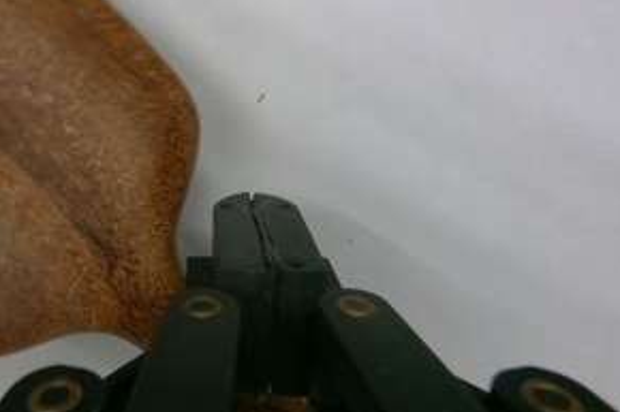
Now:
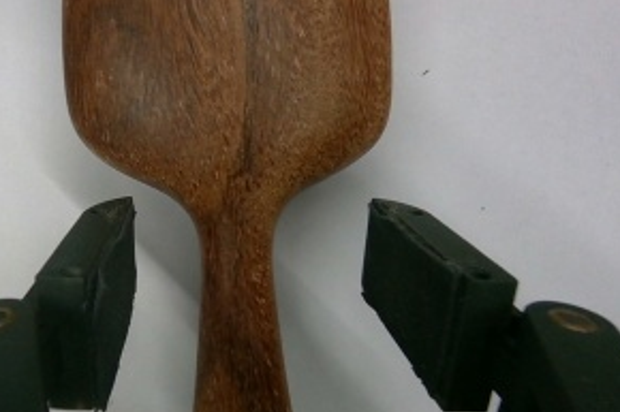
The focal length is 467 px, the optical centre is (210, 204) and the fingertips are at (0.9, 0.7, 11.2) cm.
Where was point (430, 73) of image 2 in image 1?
[267, 97]
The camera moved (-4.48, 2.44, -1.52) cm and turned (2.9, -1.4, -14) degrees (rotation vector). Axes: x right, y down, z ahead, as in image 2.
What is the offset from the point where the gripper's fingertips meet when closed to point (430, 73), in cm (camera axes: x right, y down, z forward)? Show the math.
Same point in image 1: (267, 97)
Lens distortion: small
With the camera's turn undone = (267, 97) rotated by (-2.9, 1.4, 14) degrees = (299, 139)
Shift in x = 299 − 430 = -131 px
Pixels from centre = 299 − 210 = 89 px
Depth = (focal length × move right − pixels from centre × move ahead) / shift = (467 × (-4.48) − 89 × (-1.52)) / (-131) = (-2092.16 − (-135.28)) / (-131) = -1956.88 / (-131) = 14.9 cm
Right of the camera = (x − centre x) × depth / focal length = (430 − 210) × 14.9 / 467 = 7.0 cm
Down from the camera = (y − centre y) × depth / focal length = (73 − 204) × 14.9 / 467 = -4.2 cm
Offset = (right, down, depth) − fingertips = (7.0, -4.2, 14.9) − (0.9, 0.7, 11.2) = (6.1, -4.9, 3.7) cm
Would closing now pinch that exact spot? no
